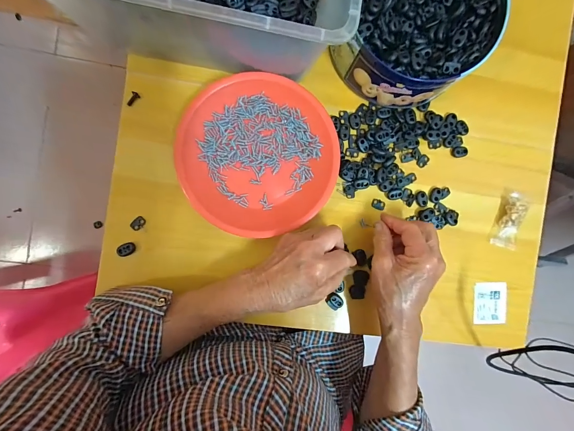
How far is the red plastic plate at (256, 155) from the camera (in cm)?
35.2
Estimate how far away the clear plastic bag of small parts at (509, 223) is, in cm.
39.9
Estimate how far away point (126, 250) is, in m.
0.35
